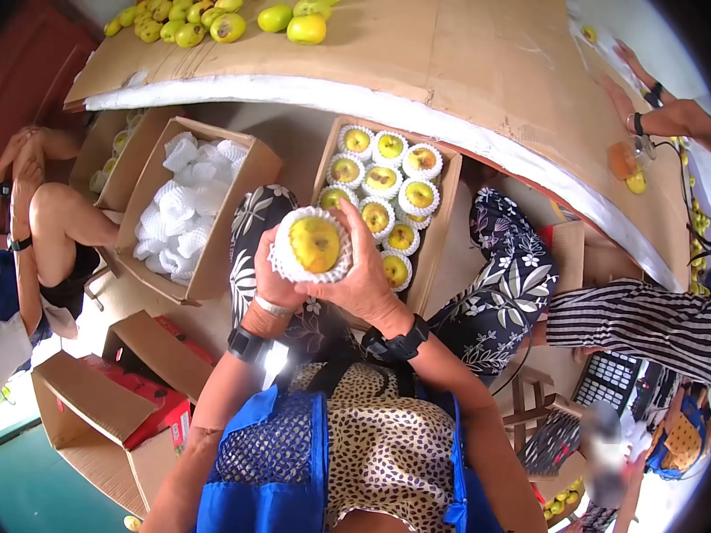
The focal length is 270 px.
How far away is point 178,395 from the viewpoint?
485mm

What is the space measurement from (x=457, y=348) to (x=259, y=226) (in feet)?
1.205

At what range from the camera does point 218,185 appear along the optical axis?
57.0 centimetres

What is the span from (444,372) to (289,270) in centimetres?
22.1

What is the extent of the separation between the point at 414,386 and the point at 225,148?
25.16 inches

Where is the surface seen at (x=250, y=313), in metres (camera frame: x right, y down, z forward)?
(-0.122, 0.055, 0.300)

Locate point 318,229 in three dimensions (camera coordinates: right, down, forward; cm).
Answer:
(-3.9, -4.0, 28.8)

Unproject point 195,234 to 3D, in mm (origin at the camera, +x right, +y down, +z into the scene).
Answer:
(-336, -71, 503)

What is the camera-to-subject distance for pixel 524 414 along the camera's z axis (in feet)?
1.981

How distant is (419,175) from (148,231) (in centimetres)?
60.5

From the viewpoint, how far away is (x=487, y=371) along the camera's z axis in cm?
38.2

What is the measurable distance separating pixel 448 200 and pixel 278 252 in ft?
1.193

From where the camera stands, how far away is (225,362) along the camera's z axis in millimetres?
289

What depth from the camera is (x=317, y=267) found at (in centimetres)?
28.4

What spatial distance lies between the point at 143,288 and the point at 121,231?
13.22 inches

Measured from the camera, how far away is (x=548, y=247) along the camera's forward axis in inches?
25.31

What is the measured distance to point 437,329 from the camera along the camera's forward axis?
16.60 inches

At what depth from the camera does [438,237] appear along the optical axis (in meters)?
0.515
